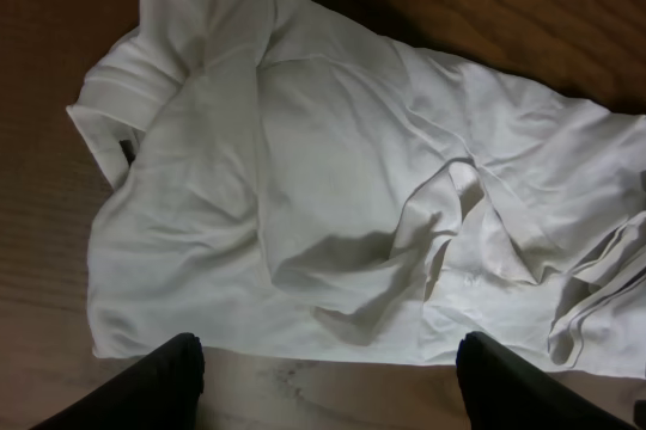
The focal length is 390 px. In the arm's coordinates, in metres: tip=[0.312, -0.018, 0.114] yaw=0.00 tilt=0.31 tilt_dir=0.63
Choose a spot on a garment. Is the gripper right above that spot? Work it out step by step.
Garment: pixel (370, 203)
Going straight down, the gripper lands at: (280, 234)
Error right in the picture ≈ 0.043 m
Error up in the picture ≈ 0.013 m
Picture right, in the arm's axes = (cos(yaw), sin(yaw)) = (cos(0.00), sin(0.00)) = (1.000, 0.000)
Picture up, in the arm's axes = (-sin(yaw), cos(yaw)) = (0.000, 1.000)
Move = error right * picture right + error up * picture up = 0.043 * (1.000, 0.000) + 0.013 * (0.000, 1.000) = (0.043, 0.013) m
Goal = tip + move = (0.312, -0.018) + (0.043, 0.013) = (0.355, -0.005) m
Distance to move = sqrt(0.043^2 + 0.013^2) = 0.045 m
Lined up (within 0.02 m)? 0.045 >= 0.02, so no
